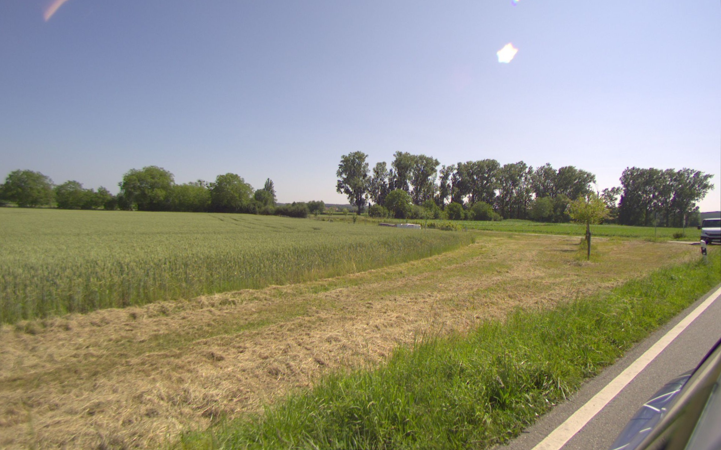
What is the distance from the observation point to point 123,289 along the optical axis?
7.70 m

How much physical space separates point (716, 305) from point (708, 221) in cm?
3541

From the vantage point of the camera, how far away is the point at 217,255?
1031 cm

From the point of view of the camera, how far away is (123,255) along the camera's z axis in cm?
967

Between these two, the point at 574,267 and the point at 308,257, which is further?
the point at 574,267

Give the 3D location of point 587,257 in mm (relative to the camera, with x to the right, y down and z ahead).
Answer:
(11780, 1603, 19545)

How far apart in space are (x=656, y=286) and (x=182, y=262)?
10520 millimetres

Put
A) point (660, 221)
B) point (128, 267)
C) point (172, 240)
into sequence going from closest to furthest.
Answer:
point (128, 267) → point (172, 240) → point (660, 221)

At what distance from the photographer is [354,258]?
13353 millimetres

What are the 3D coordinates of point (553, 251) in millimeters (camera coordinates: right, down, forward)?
(12042, 1583, 23506)

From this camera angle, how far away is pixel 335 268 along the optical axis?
12086 millimetres

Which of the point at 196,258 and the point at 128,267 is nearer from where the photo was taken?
the point at 128,267

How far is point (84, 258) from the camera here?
8.69 metres

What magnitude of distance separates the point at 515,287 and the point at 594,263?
34.2 feet

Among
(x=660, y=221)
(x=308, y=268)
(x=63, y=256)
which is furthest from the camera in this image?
(x=660, y=221)

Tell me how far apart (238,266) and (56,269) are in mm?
3706

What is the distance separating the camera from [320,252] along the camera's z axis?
1277 cm

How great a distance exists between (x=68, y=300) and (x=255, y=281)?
391 cm

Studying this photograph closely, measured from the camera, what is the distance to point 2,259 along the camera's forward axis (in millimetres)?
7836

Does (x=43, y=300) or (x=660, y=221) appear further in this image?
(x=660, y=221)

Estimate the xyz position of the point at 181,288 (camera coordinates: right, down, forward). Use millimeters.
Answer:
(-4108, 1404, 8541)

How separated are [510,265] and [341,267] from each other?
27.2ft

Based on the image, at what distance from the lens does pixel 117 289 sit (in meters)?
7.56
